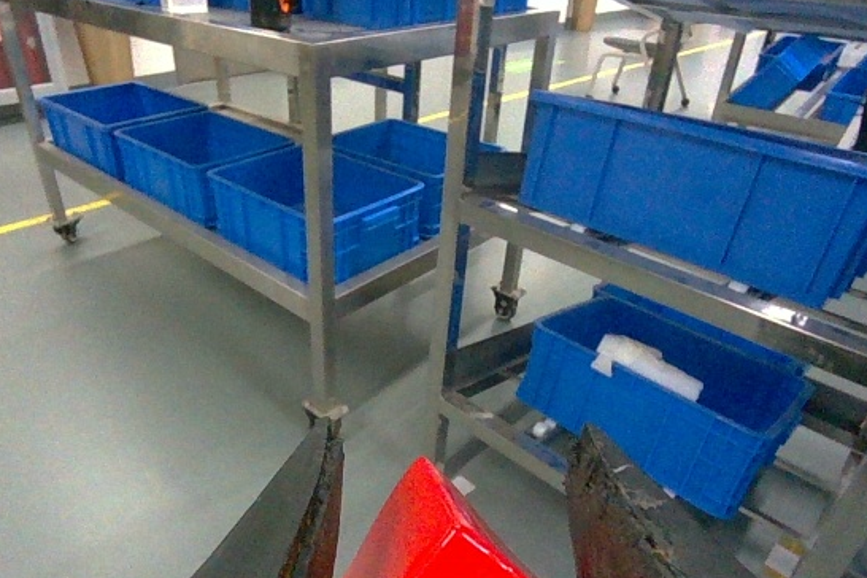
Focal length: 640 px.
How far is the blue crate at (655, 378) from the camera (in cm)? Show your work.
Real size ≈ 43.6 cm
Edge pixels: (552, 316), (775, 451)
Size in the image = √((775 − 552)² + (451 − 316)²) = 261 px
Depth = focal length × real size / size in the image = 640 × 43.6 / 261 = 106.9 cm
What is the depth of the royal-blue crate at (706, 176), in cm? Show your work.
Real size ≈ 17.6 cm
Edge pixels: (690, 261), (717, 126)
Size in the image = √((717 − 690)² + (261 − 126)²) = 138 px
Depth = focal length × real size / size in the image = 640 × 17.6 / 138 = 81.6 cm
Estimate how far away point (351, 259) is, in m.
1.37
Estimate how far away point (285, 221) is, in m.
1.35
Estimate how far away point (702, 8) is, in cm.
112.6
